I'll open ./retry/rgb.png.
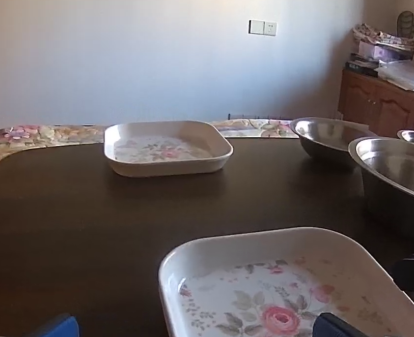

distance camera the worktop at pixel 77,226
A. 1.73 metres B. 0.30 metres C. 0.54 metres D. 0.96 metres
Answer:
B. 0.30 metres
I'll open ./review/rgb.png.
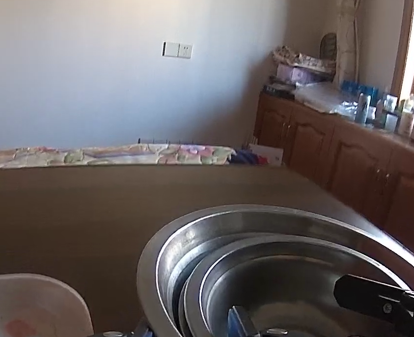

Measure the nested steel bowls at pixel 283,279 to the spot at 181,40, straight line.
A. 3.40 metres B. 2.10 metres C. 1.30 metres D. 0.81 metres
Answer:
B. 2.10 metres
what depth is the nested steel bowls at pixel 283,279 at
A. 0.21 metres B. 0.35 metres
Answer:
A. 0.21 metres
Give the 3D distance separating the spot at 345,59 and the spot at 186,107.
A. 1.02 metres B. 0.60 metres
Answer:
A. 1.02 metres
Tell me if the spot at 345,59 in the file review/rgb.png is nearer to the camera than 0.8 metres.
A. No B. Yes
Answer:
A. No
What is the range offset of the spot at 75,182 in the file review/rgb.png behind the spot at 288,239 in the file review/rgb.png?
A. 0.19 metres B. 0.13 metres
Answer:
A. 0.19 metres
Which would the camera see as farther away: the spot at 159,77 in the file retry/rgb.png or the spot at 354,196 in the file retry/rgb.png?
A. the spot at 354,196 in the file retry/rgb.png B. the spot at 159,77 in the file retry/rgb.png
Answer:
B. the spot at 159,77 in the file retry/rgb.png
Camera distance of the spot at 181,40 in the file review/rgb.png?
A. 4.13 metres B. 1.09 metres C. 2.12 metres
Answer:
C. 2.12 metres
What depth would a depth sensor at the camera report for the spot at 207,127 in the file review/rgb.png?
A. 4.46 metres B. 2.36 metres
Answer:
B. 2.36 metres
